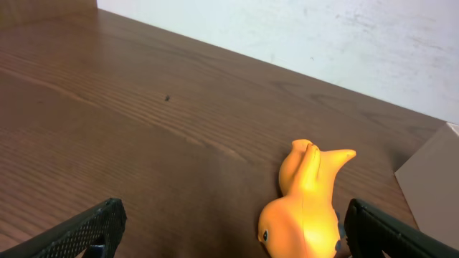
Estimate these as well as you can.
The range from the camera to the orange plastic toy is 0.184 metres.
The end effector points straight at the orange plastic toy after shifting 0.054 metres to the right and 0.082 metres down.
